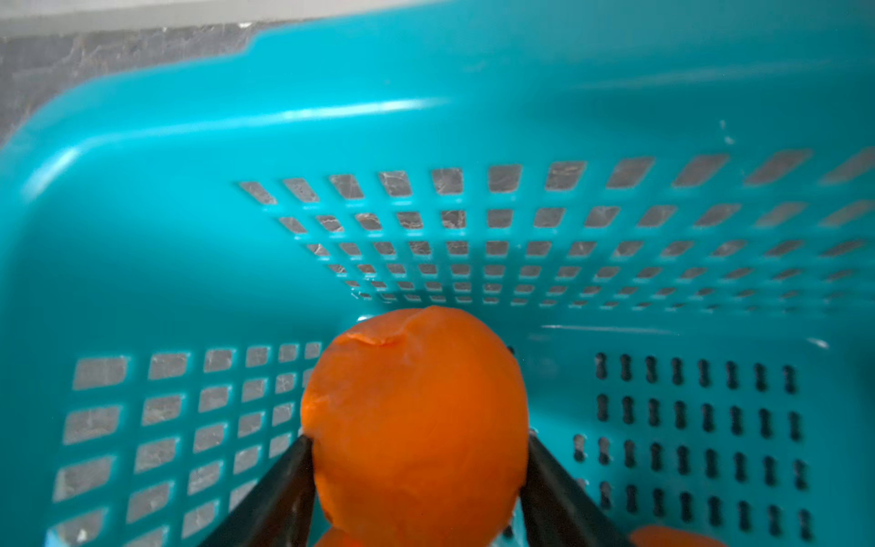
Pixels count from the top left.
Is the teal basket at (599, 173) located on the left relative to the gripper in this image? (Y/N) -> N
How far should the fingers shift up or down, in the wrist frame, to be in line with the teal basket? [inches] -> Roughly 3.1 in up.
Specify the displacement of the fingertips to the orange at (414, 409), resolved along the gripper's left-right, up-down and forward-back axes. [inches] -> To get to the orange at (414, 409): 0.1 in to the left, 1.1 in up and 0.4 in back.
